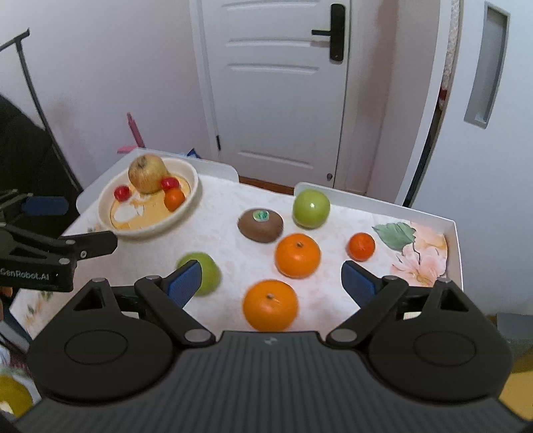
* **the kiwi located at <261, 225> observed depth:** 13.3 in
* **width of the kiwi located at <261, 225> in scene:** 2.5 in
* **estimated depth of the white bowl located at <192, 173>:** 17.1 in
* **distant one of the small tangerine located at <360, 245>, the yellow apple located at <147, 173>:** The yellow apple
